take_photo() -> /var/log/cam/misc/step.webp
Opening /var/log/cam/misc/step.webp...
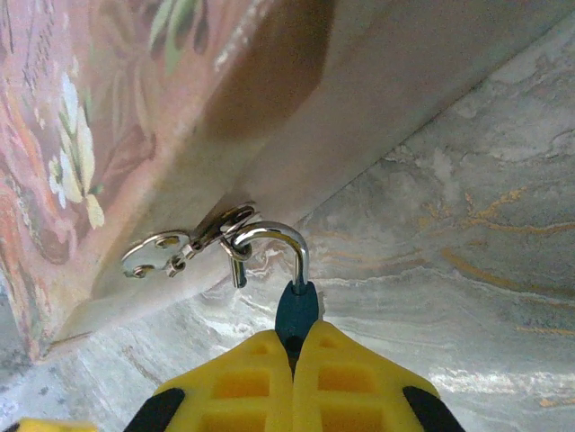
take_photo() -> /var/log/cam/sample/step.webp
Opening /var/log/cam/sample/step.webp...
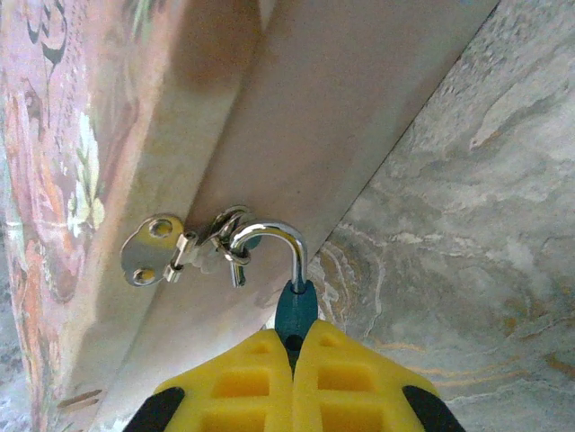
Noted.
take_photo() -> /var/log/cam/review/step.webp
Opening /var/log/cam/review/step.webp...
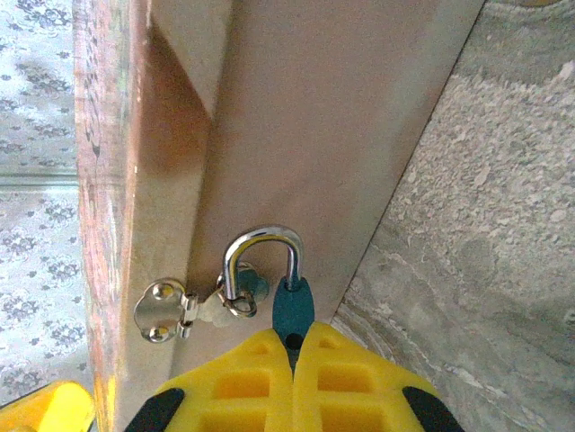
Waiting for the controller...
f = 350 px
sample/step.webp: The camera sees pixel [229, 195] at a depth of 8 cm.
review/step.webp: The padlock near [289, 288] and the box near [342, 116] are 5 cm apart.
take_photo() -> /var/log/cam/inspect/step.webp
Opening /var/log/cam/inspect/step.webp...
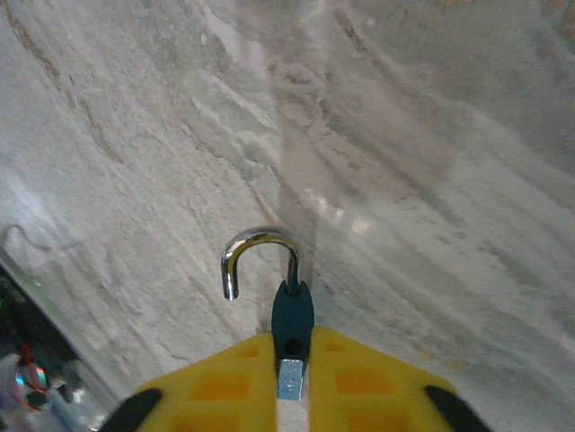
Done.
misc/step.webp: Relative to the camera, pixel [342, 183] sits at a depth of 12 cm.
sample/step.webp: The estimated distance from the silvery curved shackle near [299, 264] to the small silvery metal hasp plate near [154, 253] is 4 cm.
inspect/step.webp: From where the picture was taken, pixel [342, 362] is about 7 cm away.
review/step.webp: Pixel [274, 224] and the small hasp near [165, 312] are 4 cm apart.
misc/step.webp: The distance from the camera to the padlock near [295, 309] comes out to 10 cm.
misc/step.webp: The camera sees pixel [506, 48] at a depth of 8 cm.
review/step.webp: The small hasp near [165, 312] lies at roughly 10 cm from the camera.
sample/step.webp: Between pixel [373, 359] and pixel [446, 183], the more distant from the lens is pixel [446, 183].
